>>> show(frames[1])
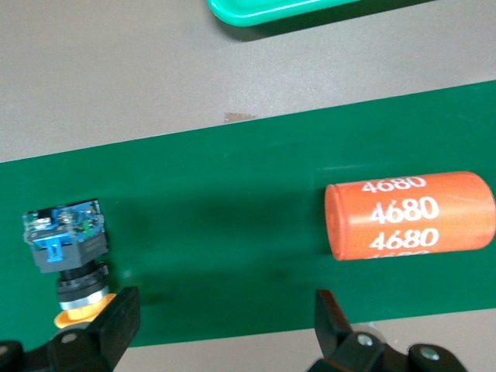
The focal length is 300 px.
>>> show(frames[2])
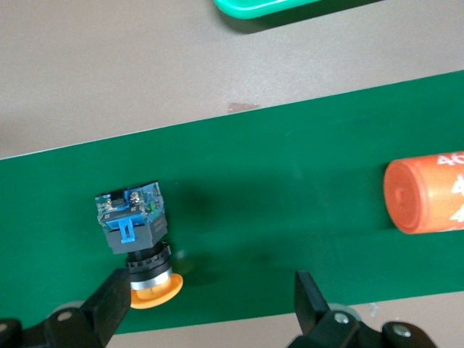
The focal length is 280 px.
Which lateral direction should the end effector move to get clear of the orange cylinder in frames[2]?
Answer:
left
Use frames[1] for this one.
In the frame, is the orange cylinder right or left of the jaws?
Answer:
right
